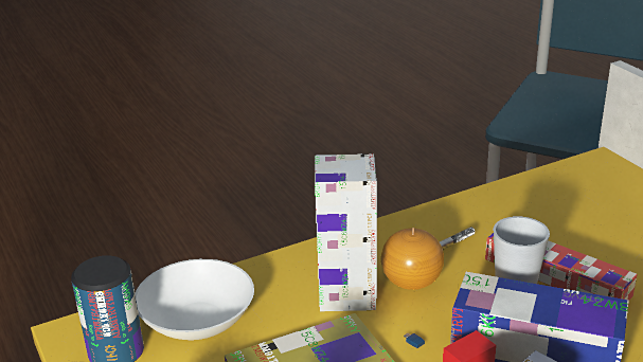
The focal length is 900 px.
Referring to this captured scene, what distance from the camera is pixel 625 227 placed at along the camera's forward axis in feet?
4.18

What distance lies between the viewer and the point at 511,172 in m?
2.87

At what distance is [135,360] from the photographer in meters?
1.05

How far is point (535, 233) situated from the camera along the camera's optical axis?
3.686 ft

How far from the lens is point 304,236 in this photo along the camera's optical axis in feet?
8.48

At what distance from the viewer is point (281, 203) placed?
2746mm

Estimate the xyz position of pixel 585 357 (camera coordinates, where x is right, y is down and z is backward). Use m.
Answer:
(0.291, 0.195, -0.990)

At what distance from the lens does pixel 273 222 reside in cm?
265.4

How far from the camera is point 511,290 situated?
1043 millimetres

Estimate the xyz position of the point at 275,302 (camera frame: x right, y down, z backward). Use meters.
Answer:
(-0.058, 0.155, -1.148)

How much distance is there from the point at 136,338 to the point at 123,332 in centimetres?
2.5

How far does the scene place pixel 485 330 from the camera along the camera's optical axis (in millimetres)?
1019

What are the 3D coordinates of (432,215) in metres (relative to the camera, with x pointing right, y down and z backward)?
(0.163, 0.050, -1.316)
